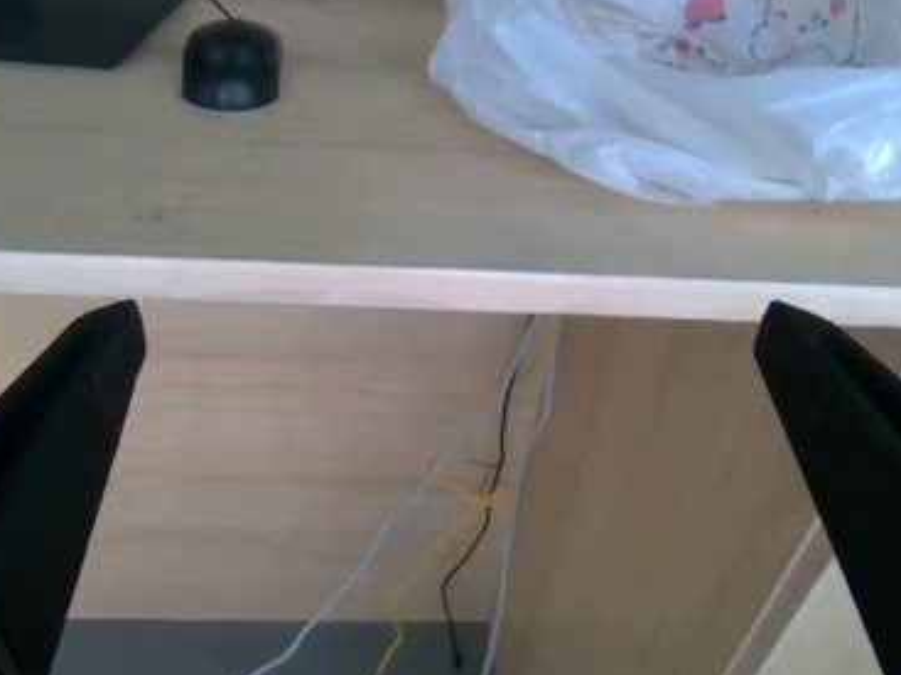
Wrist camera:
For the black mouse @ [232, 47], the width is 52 millimeters.
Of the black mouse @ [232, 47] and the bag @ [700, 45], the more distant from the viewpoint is the bag.
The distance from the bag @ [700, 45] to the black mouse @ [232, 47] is 328 millimeters.
